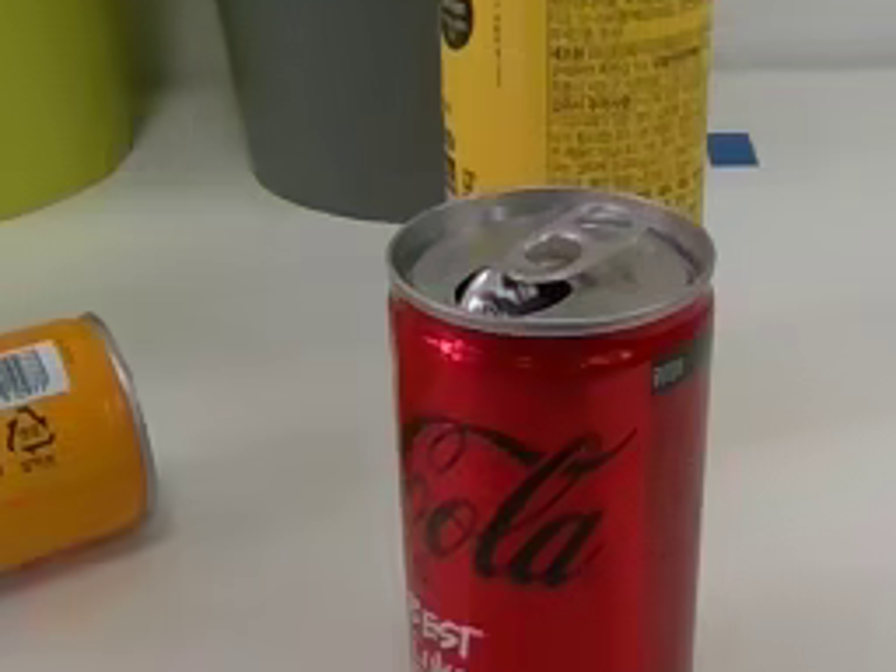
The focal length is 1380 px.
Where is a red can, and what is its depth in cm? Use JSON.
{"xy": [554, 397], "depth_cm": 20.1}
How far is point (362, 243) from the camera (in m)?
0.481
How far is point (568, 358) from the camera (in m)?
0.198
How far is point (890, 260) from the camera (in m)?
0.455
